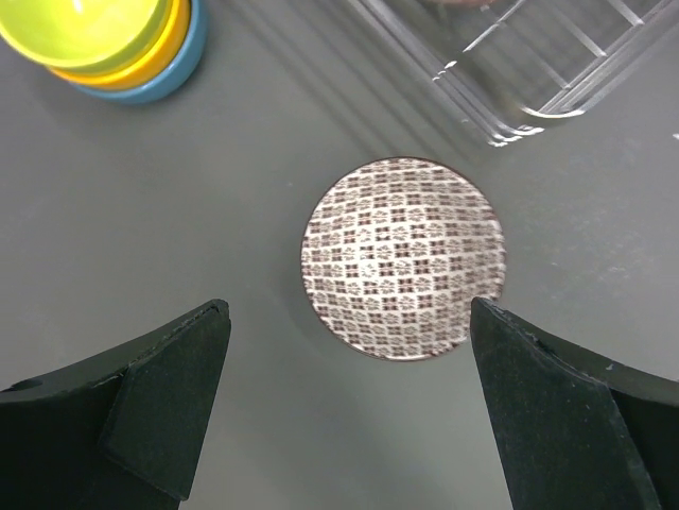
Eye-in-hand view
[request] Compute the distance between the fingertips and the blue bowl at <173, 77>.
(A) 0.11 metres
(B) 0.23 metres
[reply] (B)
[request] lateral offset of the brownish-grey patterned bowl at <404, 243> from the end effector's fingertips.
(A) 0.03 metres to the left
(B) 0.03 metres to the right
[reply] (B)
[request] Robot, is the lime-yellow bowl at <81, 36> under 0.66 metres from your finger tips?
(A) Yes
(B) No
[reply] (A)
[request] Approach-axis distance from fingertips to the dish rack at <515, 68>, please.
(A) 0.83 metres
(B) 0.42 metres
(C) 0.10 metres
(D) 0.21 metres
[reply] (D)
